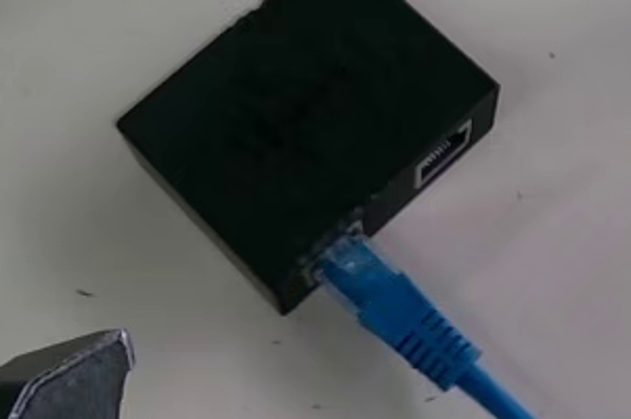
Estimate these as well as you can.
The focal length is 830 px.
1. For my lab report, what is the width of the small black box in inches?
Approx. 2.3 in
